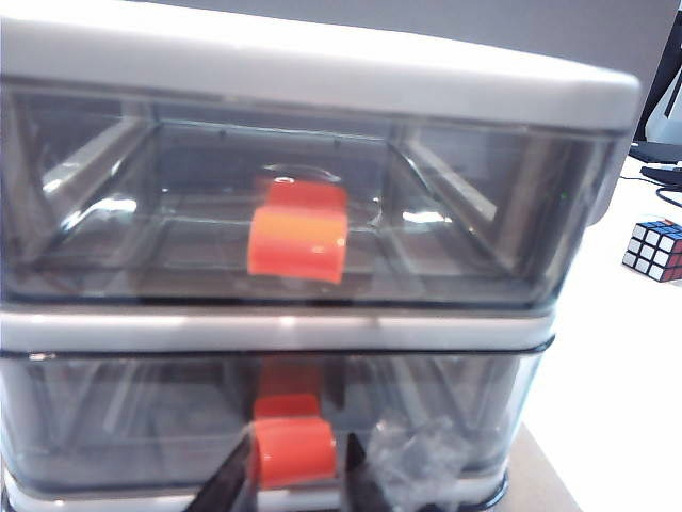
How far back from the lens is the spot at pixel (344, 398)? Answer in millimetres. A rough figure will do.
about 123 mm

How far is the spot at pixel (400, 82) located from the spot at pixel (256, 291)? Answer in millimetres. A rough figure will do.
about 52 mm

How far away from the viewer does the spot at pixel (579, 234) sit? Answer in millimetres. A rough figure will do.
about 116 mm

Please report the distance between the lens and the spot at pixel (106, 28). Answer in millimetres. A rough figure will do.
about 73 mm

